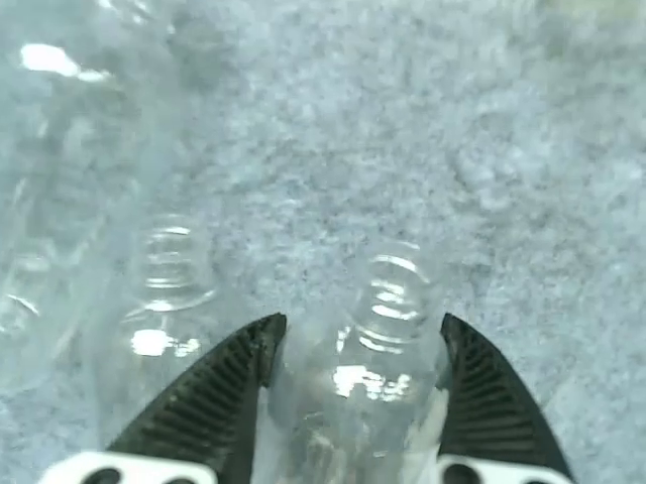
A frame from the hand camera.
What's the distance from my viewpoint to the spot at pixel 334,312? 137 mm
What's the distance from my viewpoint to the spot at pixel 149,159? 129 mm
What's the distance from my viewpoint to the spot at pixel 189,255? 136 mm
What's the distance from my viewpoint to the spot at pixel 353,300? 135 mm
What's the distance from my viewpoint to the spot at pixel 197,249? 136 mm
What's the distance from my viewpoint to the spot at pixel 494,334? 136 mm
